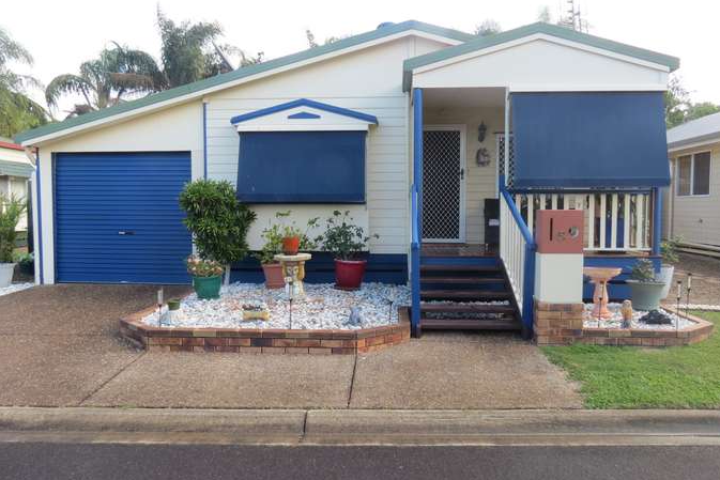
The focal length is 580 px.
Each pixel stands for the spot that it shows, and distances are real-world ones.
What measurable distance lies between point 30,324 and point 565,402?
20.5 ft

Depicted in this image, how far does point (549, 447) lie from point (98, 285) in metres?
8.11

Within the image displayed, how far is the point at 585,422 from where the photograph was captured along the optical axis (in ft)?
13.9

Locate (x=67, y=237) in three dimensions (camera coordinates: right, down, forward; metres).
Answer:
(-4.96, -0.04, 9.86)

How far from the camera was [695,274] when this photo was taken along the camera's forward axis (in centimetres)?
1123

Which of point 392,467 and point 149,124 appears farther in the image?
point 149,124

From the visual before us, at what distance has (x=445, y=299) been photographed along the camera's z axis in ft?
23.8

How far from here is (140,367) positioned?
5500mm

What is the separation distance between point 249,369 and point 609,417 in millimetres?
3094

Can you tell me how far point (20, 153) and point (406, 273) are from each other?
14.3 metres

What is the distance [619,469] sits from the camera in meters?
3.57

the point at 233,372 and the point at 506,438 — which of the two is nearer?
the point at 506,438

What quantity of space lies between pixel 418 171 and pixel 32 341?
4.85 m

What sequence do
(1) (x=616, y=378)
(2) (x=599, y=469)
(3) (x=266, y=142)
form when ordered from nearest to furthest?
(2) (x=599, y=469)
(1) (x=616, y=378)
(3) (x=266, y=142)

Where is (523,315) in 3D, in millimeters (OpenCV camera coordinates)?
(1794, 832, 6314)

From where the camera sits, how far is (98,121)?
9324 mm

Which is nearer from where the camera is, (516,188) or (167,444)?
(167,444)

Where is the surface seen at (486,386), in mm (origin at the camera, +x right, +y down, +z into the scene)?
(1076, 1248, 4913)

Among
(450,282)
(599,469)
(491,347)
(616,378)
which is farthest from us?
(450,282)

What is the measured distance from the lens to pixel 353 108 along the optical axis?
9062 mm

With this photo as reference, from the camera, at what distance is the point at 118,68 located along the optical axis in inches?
1018

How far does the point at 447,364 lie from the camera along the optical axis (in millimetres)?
5528

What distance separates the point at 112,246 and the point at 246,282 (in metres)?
2.55
